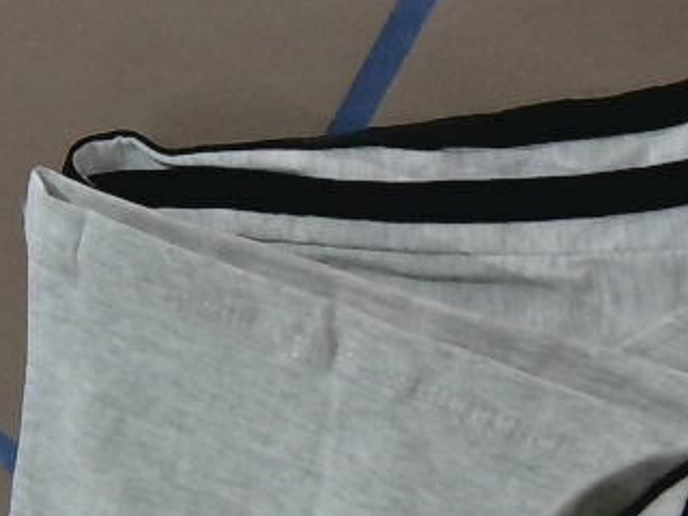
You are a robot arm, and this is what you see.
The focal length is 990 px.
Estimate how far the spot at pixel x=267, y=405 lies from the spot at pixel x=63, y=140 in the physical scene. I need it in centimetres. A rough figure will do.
11cm.
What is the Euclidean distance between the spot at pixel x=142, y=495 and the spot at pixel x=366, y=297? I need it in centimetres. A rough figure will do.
9cm.
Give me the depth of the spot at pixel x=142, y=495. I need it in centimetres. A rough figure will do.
30cm.
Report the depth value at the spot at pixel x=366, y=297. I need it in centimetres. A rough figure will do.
28cm.
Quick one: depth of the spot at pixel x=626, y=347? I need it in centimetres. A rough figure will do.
26cm.
